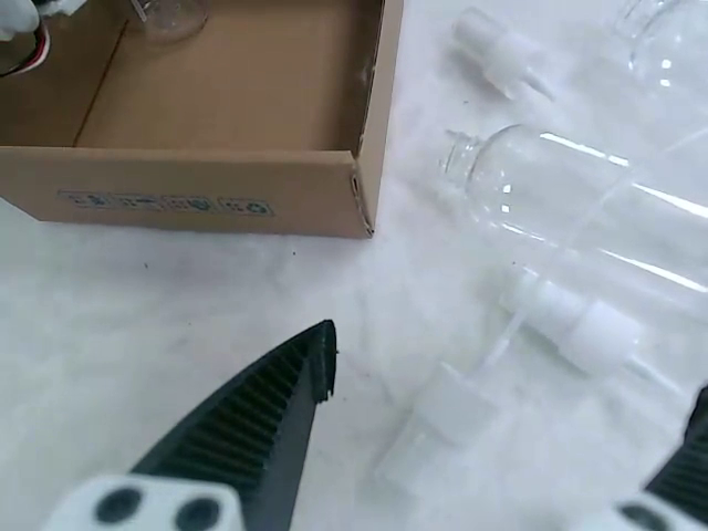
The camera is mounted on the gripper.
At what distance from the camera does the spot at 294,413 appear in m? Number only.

0.104

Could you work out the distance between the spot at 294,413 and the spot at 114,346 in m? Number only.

0.120

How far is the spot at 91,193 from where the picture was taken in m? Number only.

0.186

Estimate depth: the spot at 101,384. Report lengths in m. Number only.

0.187

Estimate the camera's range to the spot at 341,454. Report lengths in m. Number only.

0.168

